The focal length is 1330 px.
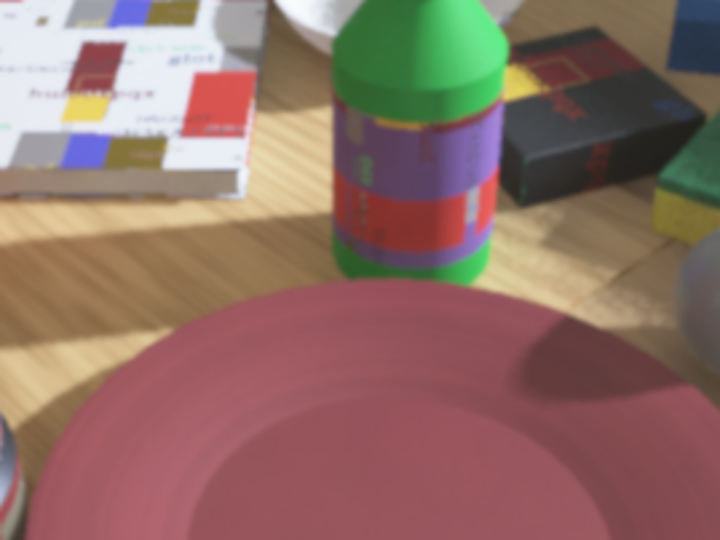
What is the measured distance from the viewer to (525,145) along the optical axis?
551mm

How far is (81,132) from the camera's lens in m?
0.578

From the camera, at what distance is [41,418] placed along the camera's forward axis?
46.2cm

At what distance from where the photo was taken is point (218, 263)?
532mm

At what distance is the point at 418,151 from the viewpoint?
473 mm

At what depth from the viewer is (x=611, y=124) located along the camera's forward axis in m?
0.564

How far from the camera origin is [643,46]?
674 mm

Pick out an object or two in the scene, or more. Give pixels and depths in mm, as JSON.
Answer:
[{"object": "box", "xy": [584, 118], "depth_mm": 567}]

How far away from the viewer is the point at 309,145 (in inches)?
23.59
